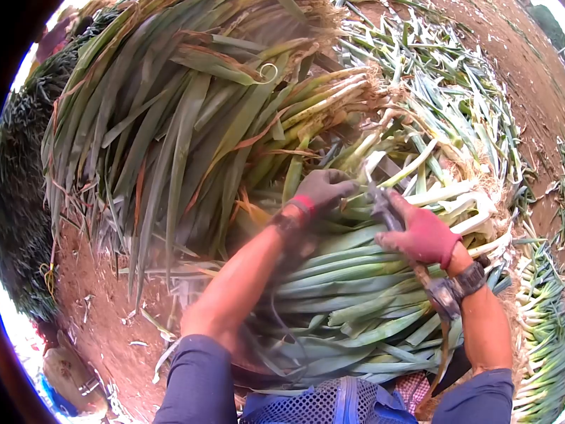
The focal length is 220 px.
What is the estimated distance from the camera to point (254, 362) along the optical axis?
0.285 metres

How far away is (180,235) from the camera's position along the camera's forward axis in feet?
1.308

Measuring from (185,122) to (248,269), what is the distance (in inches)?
9.86

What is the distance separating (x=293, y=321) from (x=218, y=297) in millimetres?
176

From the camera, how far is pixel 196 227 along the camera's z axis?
0.402 meters

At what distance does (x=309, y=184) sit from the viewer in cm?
37.0

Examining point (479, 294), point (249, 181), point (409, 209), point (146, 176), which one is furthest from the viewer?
point (249, 181)

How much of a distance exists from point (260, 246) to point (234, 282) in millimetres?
66

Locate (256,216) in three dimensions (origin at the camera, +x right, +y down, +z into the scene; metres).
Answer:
(-0.049, 0.009, 0.402)

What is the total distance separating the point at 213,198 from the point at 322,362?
0.354 metres

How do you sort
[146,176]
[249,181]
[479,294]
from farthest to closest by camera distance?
[249,181]
[146,176]
[479,294]

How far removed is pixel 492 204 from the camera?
0.334 meters

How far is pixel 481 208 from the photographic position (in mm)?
343

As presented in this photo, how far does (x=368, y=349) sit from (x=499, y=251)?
0.432 m

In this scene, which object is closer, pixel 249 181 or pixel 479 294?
pixel 479 294

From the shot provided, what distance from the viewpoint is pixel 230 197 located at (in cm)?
39.2

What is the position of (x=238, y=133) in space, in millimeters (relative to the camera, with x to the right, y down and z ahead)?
(-81, -137, 357)

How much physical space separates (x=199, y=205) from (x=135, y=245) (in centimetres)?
15.2

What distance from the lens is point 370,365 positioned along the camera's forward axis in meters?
0.299

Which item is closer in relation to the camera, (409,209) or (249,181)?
(409,209)

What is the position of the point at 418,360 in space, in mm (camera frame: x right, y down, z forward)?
(243, 284, 274)

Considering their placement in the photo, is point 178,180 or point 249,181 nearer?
point 178,180

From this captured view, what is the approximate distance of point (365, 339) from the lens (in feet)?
0.987
